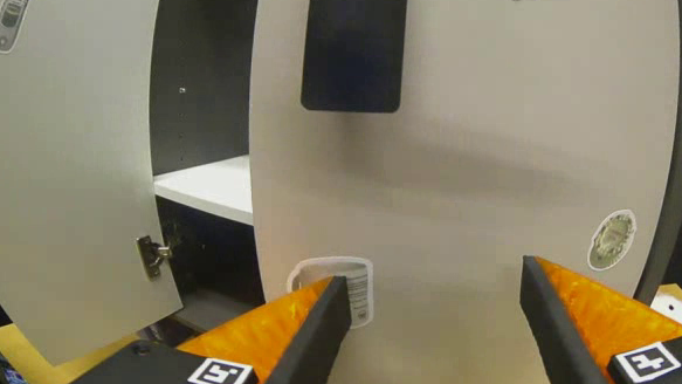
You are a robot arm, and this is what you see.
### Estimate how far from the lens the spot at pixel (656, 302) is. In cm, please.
40.1 cm

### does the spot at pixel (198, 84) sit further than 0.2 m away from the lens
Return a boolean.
True

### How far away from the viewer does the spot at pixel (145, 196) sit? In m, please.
0.387 m

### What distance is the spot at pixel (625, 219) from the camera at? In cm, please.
19.4 cm

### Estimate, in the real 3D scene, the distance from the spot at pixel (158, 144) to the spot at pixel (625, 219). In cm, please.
45.5 cm

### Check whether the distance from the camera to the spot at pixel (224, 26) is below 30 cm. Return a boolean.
False

